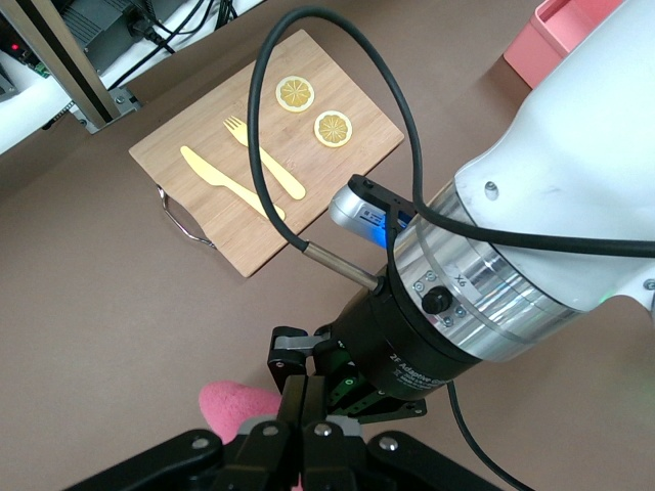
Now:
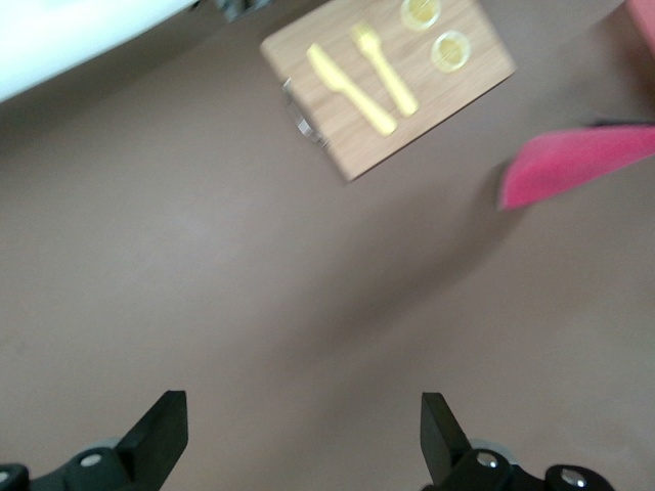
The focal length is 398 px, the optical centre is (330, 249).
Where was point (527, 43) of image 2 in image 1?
[411, 109]
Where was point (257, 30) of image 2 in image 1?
[124, 138]
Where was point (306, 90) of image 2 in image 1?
[181, 193]
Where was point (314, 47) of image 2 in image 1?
[185, 148]
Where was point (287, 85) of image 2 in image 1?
[160, 191]
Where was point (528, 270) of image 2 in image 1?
hidden
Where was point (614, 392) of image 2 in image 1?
[586, 459]
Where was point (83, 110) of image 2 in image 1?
out of view
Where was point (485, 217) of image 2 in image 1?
hidden
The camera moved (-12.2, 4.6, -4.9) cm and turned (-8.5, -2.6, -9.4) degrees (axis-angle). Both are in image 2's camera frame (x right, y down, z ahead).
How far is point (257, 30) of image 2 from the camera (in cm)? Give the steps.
In image 1: (124, 138)
Lens distortion: small
With the camera's turn undone = (124, 138) rotated by (8.5, 2.6, 9.4) degrees = (161, 42)
Shift in x = 161 − 257 = -96 px
Pixels from centre = 161 − 330 = -169 px
Depth = (focal length × move right − pixels from centre × move ahead) / shift = (398 × (-12.2) − (-169) × (-4.9)) / (-96) = (-4855.6 − 828.1) / (-96) = -5683.7 / (-96) = 59.2 cm
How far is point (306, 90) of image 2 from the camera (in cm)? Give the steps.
In image 1: (181, 193)
Lens distortion: small
With the camera's turn undone = (181, 193) rotated by (8.5, 2.6, 9.4) degrees = (212, 110)
Shift in x = 212 − 306 = -94 px
Pixels from centre = 212 − 330 = -118 px
Depth = (focal length × move right − pixels from centre × move ahead) / shift = (398 × (-12.2) − (-118) × (-4.9)) / (-94) = (-4855.6 − 578.2) / (-94) = -5433.8 / (-94) = 57.8 cm
